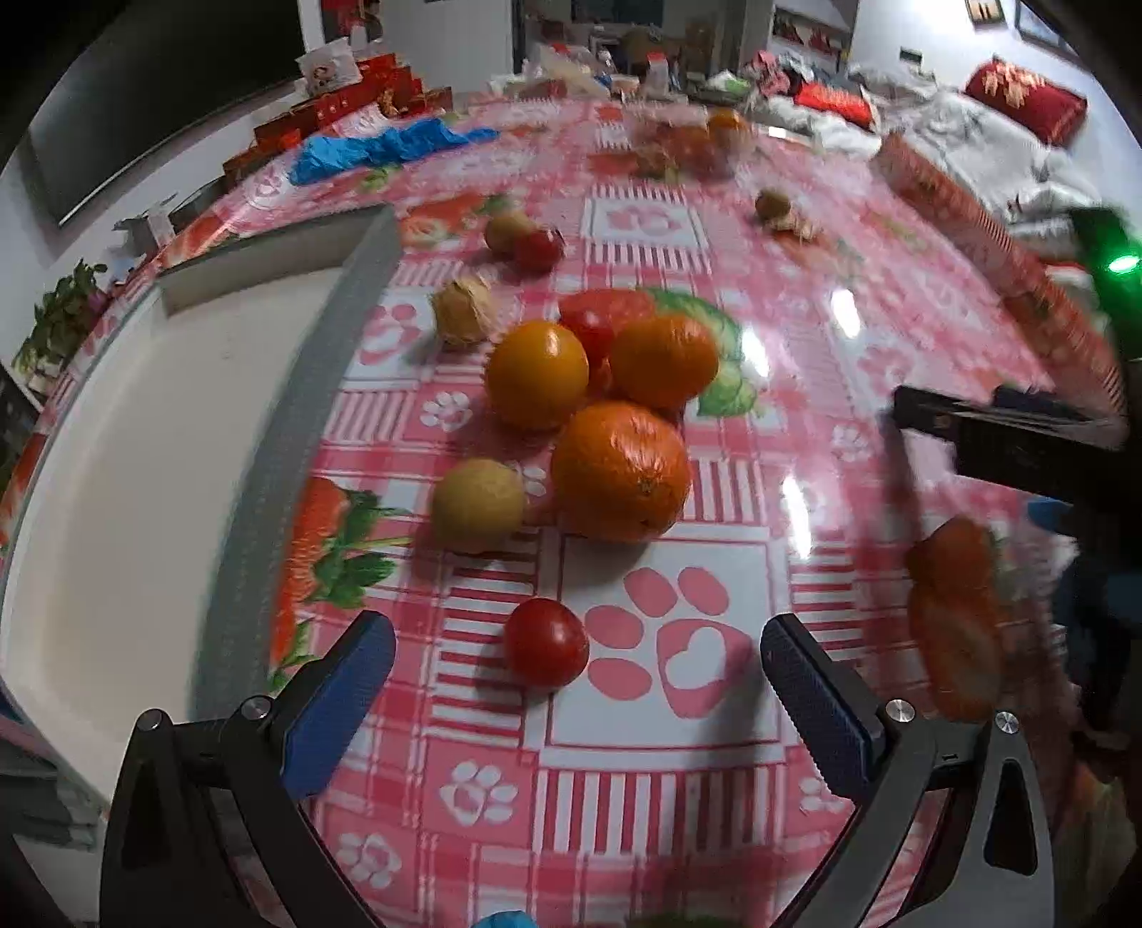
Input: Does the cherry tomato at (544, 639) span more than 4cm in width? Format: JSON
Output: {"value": false}
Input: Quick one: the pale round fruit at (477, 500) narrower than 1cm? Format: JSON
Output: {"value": false}
